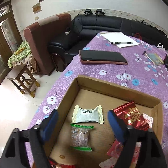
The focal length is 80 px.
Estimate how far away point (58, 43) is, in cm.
91.8
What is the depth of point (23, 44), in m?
1.502
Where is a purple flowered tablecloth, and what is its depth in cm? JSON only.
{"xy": [142, 72], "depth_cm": 20.5}
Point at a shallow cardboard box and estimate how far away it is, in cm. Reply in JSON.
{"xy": [110, 89], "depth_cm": 15.1}
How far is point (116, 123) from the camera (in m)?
0.078
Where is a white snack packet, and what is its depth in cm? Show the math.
Location: (88, 115)
Edges: (72, 114), (102, 114)
Span in pixels = 102 - 72 = 30 px
Physical span: about 5.5 cm
Depth = focal length * physical span / span in pixels = 80 * 5.5 / 30 = 14.7 cm
